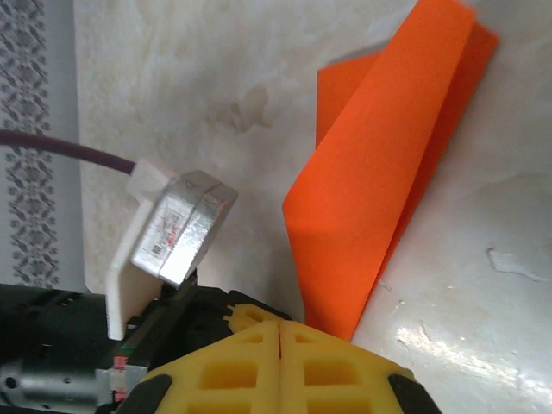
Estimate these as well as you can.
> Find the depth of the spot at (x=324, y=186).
0.133 m
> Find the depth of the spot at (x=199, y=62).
0.260 m
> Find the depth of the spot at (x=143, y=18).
0.339 m
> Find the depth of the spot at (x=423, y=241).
0.135 m
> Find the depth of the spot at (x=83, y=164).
0.590 m
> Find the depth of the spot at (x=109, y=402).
0.126 m
